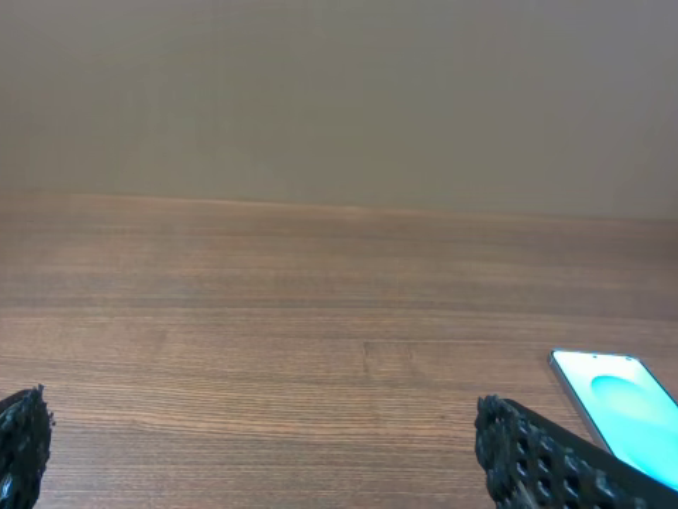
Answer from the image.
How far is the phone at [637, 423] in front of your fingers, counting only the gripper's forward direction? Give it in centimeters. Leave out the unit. 16
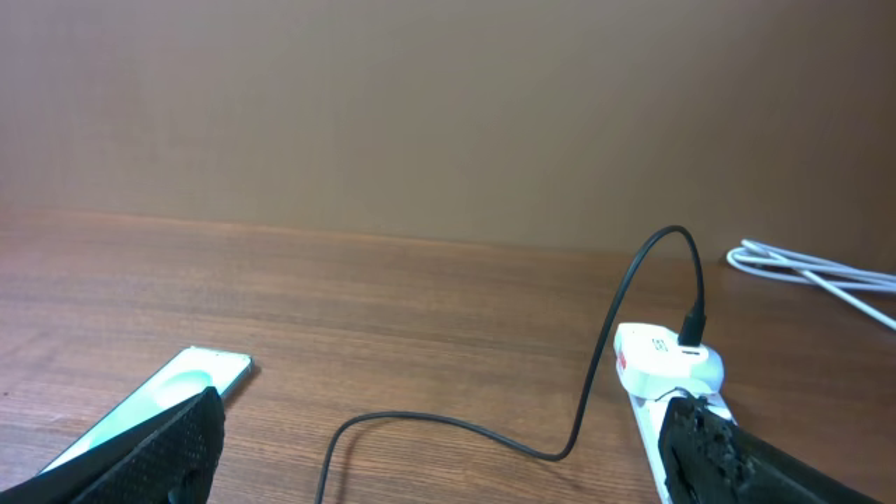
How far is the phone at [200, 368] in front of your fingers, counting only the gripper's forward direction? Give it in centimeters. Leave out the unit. 22
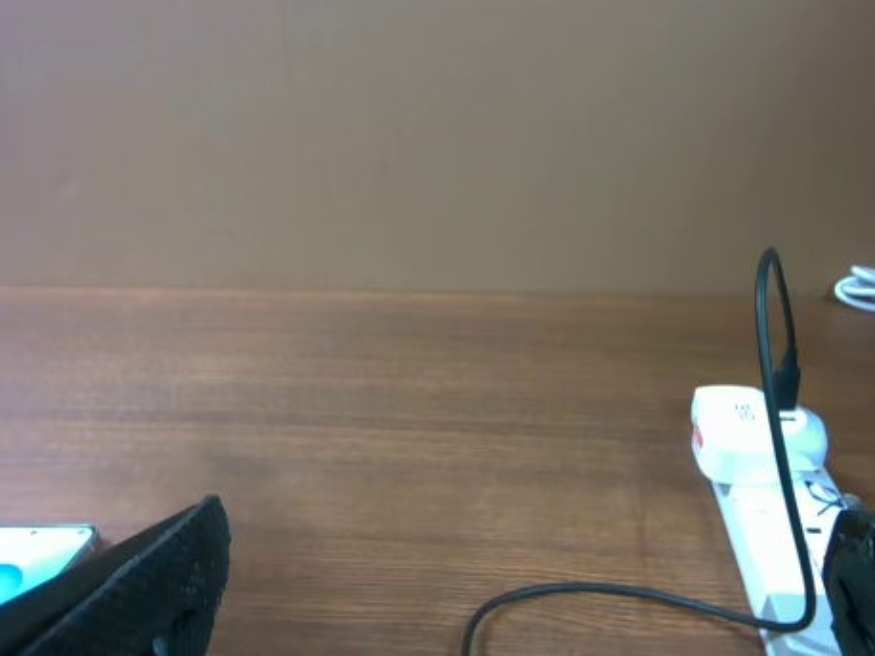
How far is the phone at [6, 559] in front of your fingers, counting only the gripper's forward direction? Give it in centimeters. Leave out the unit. 16
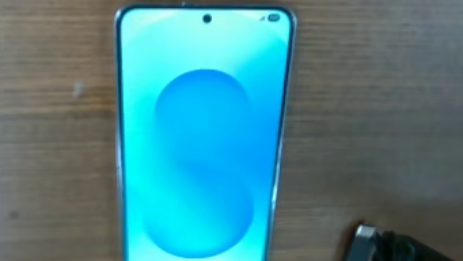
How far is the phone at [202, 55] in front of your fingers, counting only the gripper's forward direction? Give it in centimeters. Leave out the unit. 10
